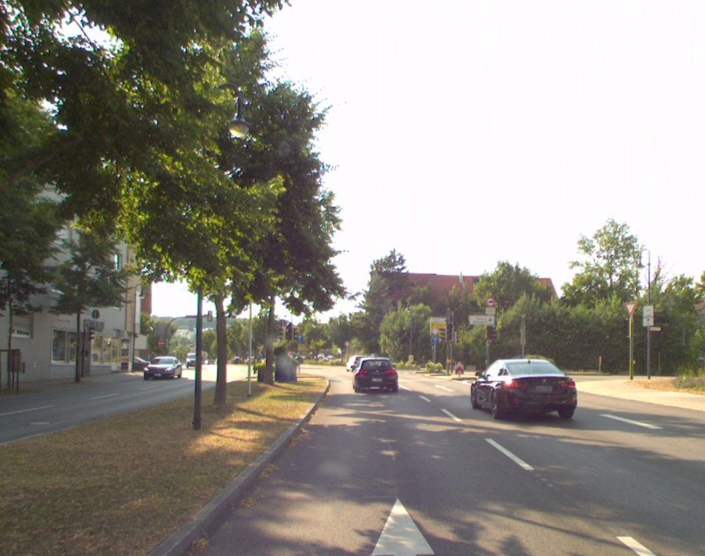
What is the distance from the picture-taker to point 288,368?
104ft

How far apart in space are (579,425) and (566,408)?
44 centimetres

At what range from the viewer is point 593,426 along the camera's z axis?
41.4ft

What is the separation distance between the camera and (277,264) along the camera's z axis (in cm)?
1775

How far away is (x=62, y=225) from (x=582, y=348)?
51.7 meters

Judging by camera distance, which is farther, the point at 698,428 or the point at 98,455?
the point at 698,428

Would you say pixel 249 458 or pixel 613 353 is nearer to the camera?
pixel 249 458

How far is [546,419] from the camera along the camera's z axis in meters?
13.9

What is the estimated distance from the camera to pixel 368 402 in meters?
20.1

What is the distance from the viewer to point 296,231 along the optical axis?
1705cm

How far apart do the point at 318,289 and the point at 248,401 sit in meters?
8.72

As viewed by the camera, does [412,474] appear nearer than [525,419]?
Yes

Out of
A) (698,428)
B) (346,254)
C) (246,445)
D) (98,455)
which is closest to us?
(98,455)

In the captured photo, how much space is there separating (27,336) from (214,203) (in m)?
28.9

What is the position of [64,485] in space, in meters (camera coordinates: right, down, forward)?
(-3.07, 2.21, 6.72)

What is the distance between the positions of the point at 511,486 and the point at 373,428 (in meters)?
6.04

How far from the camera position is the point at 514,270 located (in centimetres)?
7952

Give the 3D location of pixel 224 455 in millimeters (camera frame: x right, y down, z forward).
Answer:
(-1839, 2571, 9032)

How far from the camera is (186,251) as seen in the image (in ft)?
28.2

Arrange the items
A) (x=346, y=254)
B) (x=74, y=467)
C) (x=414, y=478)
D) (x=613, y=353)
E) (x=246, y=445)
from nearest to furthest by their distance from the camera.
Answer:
(x=414, y=478), (x=74, y=467), (x=246, y=445), (x=346, y=254), (x=613, y=353)

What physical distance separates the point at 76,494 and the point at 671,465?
7.33 meters

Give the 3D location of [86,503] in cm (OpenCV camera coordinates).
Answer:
(-252, 214, 595)

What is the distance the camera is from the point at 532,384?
13227 millimetres
